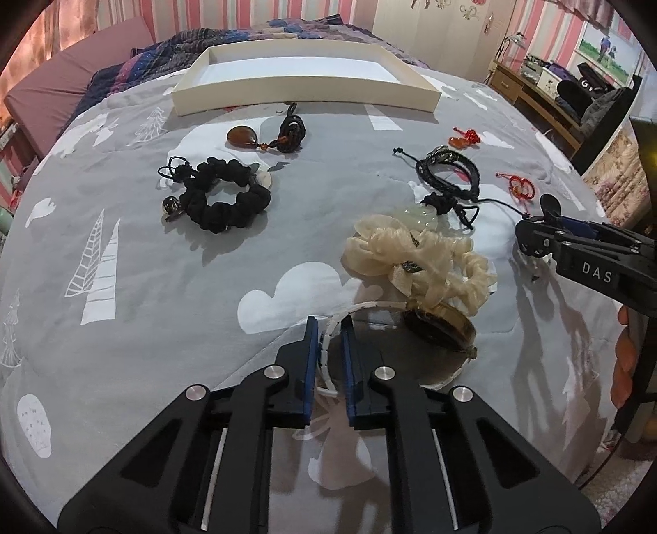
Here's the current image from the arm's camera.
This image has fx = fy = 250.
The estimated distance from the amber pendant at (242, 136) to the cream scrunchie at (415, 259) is 18 cm.
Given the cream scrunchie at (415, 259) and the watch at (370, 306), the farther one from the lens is the watch.
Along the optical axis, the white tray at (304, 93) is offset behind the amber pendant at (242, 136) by 4 cm.
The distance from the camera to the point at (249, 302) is 13 cm.
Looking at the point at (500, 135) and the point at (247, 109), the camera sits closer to the point at (247, 109).
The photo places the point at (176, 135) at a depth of 20 cm.
